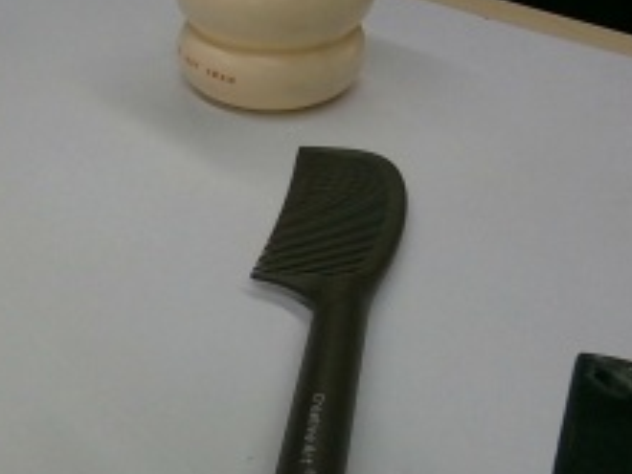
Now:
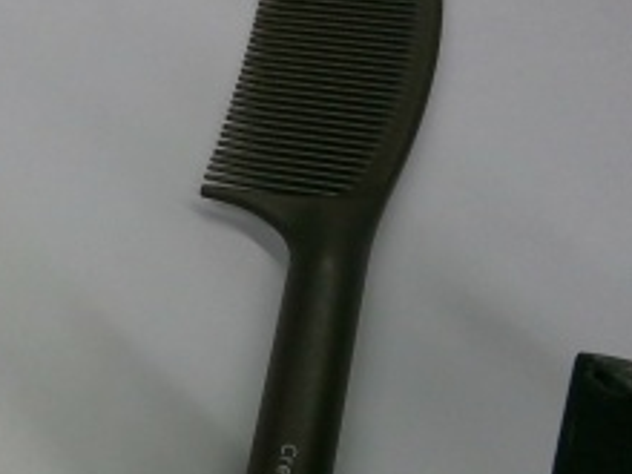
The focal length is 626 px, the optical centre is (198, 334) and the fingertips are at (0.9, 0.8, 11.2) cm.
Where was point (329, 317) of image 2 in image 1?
[341, 334]
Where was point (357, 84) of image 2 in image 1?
[354, 220]
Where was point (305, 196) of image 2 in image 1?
[321, 275]
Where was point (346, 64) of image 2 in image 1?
[346, 210]
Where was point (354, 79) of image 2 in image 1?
[352, 218]
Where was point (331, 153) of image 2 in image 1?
[339, 252]
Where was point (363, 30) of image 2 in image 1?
[358, 190]
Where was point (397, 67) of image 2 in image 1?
[382, 209]
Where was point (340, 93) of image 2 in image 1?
[342, 225]
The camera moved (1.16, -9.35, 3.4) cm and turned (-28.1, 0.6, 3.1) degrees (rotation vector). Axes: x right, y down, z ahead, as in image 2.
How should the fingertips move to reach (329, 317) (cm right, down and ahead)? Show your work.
In image 1: (341, 334)
Lens distortion: small
Without the rotation = (341, 334) rotated by (28.1, -0.6, -3.1) degrees = (344, -9)
Shift in y = -9 − 317 = -326 px
Pixels from centre = -9 − 334 = -343 px
Depth = (focal length × move down − pixels from centre × move ahead) ÷ shift = (626 × (-9.35) − (-343) × 3.4) ÷ (-326) = (-5853.1 − (-1166.2)) ÷ (-326) = -4686.9 ÷ (-326) = 14.4 cm
Right of the camera = (x − centre x) × depth ÷ focal length = (329 − 198) × 14.4 ÷ 626 = 3.0 cm
Down from the camera = (y − centre y) × depth ÷ focal length = (317 − 334) × 14.4 ÷ 626 = -0.4 cm
Offset = (right, down, depth) − fingertips = (3.0, -0.4, 14.4) − (0.9, 0.8, 11.2) = (2.1, -1.2, 3.2) cm
Between the fingers? no
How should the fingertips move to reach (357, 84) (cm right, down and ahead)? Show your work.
In image 1: (354, 220)
Lens distortion: small
Without the rotation = (354, 220) rotated by (28.1, -0.6, -3.1) degrees = (369, -173)
Shift in y = -173 − 84 = -257 px
Pixels from centre = -173 − 334 = -507 px
Depth = (focal length × move down − pixels from centre × move ahead) ÷ shift = (626 × (-9.35) − (-507) × 3.4) ÷ (-257) = (-5853.1 − (-1723.8)) ÷ (-257) = -4129.3 ÷ (-257) = 16.1 cm
Right of the camera = (x − centre x) × depth ÷ focal length = (357 − 198) × 16.1 ÷ 626 = 4.1 cm
Down from the camera = (y − centre y) × depth ÷ focal length = (84 − 334) × 16.1 ÷ 626 = -6.4 cm
Offset = (right, down, depth) − fingertips = (4.1, -6.4, 16.1) − (0.9, 0.8, 11.2) = (3.2, -7.2, 4.9) cm
Between the fingers? no
